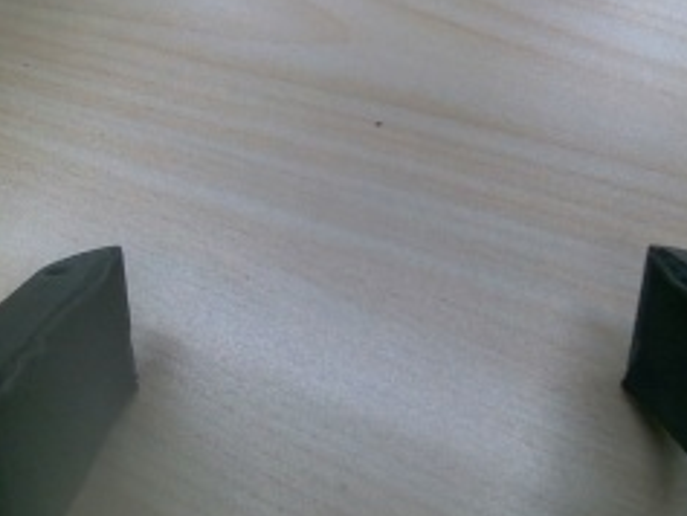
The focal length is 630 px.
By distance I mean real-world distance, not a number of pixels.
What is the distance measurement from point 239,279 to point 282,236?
0.012 meters

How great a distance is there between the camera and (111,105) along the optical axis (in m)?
0.131

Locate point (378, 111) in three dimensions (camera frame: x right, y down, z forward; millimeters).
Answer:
(7, -30, 130)

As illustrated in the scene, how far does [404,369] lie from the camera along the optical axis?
0.106 metres

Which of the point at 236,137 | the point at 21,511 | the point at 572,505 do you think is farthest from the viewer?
the point at 236,137

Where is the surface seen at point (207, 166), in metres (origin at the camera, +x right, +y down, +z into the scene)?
(-0.027, -0.018, 0.124)

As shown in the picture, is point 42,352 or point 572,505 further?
point 572,505

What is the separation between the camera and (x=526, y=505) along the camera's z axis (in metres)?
0.097

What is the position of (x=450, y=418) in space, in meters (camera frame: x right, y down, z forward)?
(0.017, 0.026, 0.102)

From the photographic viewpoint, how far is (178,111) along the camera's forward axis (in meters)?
0.130

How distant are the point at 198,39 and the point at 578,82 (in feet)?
0.273

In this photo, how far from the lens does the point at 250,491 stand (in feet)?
0.319

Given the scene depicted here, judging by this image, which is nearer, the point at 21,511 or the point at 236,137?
the point at 21,511

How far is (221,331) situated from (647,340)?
66 mm

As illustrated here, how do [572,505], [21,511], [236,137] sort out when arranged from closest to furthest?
[21,511] → [572,505] → [236,137]

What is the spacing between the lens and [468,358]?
0.107m

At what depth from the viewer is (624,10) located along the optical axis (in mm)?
144

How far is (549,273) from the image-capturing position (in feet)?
0.374

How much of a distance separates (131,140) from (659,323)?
10.0 centimetres

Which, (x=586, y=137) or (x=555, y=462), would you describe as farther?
(x=586, y=137)

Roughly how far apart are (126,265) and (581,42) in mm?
107

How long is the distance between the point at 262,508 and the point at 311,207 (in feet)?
0.176

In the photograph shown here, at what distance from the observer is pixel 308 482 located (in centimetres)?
9.8
